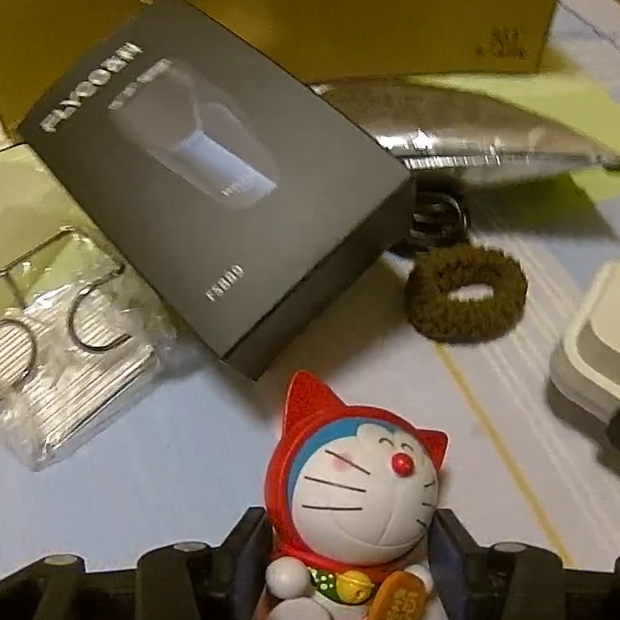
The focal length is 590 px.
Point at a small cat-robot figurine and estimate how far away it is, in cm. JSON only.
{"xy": [352, 475], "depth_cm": 13.1}
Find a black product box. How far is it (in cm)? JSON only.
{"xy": [238, 192], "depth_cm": 16.6}
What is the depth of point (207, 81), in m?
0.172
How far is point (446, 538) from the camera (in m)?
0.123
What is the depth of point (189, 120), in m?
0.170
